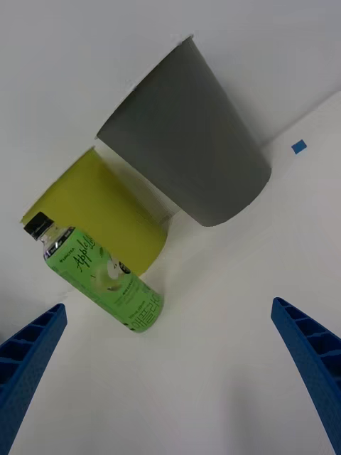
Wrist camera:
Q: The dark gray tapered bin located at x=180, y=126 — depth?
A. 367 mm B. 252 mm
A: A
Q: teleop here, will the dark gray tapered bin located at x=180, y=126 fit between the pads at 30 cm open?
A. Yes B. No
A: A
